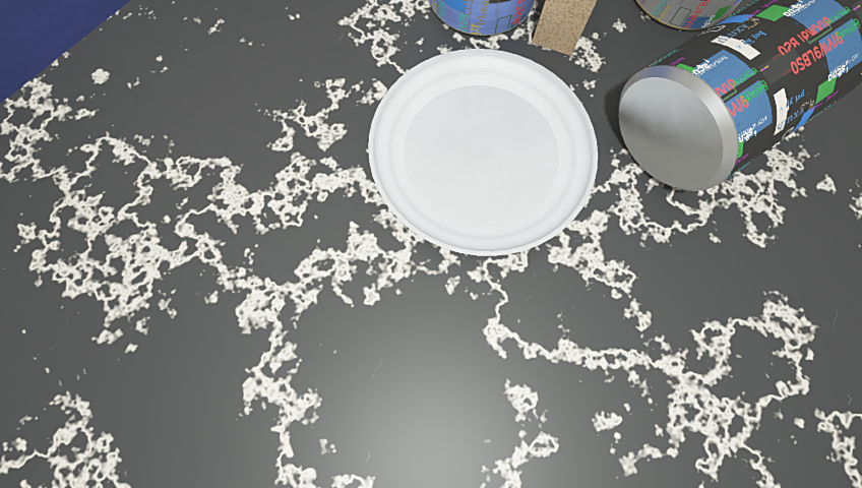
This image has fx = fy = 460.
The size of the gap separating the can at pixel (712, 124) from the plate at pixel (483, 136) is 0.6 in.
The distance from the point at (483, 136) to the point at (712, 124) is 4.8 in.
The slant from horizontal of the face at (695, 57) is 33°.
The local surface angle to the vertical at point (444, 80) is 70°.
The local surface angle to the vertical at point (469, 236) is 68°.
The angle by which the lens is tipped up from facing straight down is 16°.
